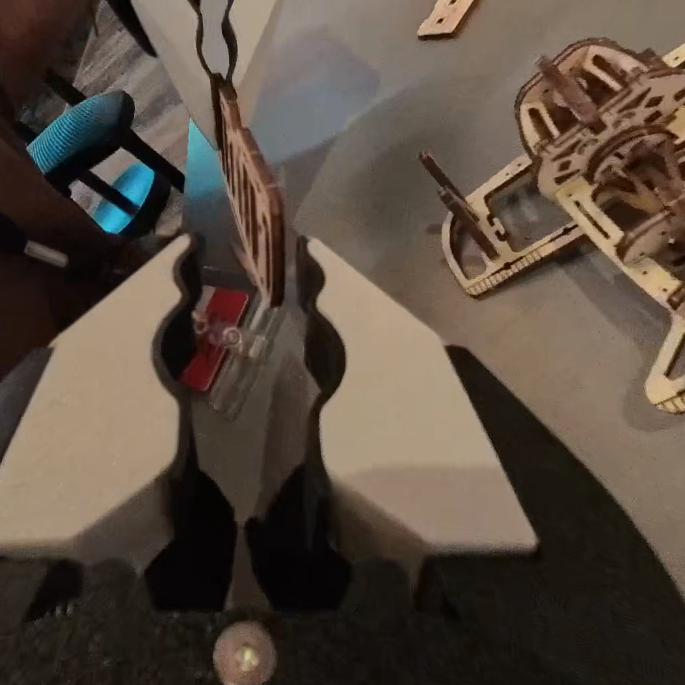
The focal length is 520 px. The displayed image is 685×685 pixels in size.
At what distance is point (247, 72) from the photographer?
7.84 inches

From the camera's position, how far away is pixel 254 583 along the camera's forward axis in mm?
207

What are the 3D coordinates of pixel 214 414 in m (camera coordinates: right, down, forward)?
(-0.065, 0.034, 0.256)

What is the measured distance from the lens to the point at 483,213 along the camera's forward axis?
20.9cm

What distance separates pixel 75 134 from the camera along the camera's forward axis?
1.326ft

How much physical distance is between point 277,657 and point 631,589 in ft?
0.134

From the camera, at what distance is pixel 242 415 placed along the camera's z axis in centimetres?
24.5

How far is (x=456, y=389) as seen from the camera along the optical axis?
90 mm

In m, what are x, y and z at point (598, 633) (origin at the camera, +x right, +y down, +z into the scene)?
(0.026, 0.030, 0.063)

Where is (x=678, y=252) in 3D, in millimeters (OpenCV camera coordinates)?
(87, -25, 155)

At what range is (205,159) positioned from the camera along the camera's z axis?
36.6cm

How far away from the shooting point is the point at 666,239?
148mm

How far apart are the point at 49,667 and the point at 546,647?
0.162 ft

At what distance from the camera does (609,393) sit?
172mm
